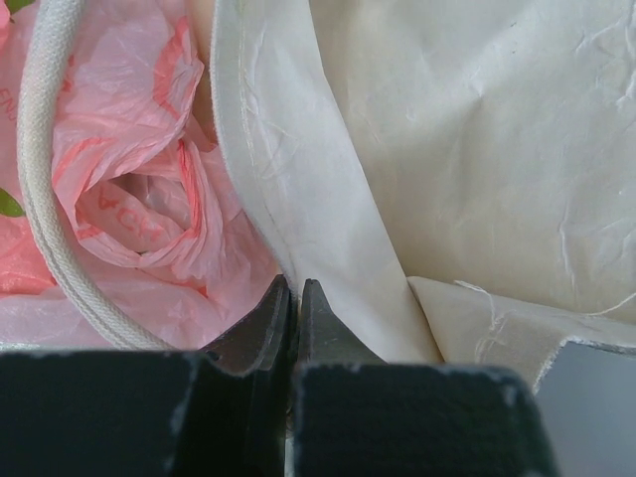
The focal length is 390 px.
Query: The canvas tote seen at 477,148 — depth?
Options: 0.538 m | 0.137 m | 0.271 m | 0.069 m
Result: 0.271 m
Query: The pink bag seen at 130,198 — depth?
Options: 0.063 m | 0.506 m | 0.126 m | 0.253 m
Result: 0.253 m
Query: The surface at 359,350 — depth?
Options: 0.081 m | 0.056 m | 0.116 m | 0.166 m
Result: 0.081 m
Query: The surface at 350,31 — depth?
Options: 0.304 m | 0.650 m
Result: 0.304 m
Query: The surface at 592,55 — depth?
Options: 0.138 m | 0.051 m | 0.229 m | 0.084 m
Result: 0.229 m
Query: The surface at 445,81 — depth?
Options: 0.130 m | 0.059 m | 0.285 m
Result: 0.285 m
